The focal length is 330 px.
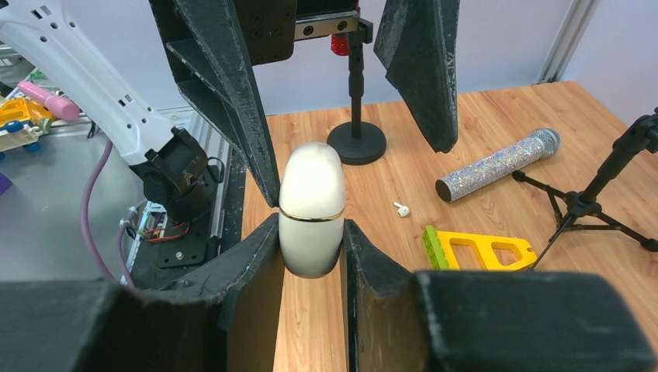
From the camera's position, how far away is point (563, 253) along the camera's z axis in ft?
1.472

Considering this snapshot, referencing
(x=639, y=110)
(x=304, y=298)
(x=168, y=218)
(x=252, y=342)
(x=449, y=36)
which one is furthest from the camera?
(x=639, y=110)

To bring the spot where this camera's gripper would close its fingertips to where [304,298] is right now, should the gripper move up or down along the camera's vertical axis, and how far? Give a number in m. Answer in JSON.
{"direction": "down", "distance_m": 0.131}

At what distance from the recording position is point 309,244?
106 millimetres

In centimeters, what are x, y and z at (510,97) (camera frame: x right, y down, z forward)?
(38.9, -18.2, 69.4)

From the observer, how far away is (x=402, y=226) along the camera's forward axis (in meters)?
0.496

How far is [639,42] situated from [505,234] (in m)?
0.438

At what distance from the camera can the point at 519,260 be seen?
430 mm

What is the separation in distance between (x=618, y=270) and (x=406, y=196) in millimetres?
287

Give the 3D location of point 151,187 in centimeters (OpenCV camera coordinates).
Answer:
(-22.8, 0.5, 43.5)

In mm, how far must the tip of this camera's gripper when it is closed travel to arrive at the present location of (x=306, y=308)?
308

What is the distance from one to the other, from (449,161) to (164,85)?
597 mm

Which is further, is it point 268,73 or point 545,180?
point 268,73

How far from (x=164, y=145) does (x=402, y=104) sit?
0.475 metres

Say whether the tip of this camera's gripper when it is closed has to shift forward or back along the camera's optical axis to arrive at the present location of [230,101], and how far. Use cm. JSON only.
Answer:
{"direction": "back", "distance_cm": 2.7}

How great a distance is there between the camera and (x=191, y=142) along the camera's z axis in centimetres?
45.0

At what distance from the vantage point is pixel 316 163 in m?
0.107

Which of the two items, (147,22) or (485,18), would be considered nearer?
(147,22)

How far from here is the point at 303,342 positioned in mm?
396

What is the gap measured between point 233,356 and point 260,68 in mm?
695

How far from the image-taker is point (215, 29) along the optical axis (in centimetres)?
10.5

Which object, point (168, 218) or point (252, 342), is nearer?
point (252, 342)

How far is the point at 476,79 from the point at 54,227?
88.1 cm

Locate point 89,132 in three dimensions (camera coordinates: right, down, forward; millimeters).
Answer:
(-501, -109, 700)

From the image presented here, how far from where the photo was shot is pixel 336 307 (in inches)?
16.57

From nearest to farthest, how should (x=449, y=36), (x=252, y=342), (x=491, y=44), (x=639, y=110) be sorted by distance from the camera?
(x=252, y=342), (x=449, y=36), (x=639, y=110), (x=491, y=44)

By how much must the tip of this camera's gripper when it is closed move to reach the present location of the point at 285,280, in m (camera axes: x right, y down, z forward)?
(-0.049, 0.112, 0.301)
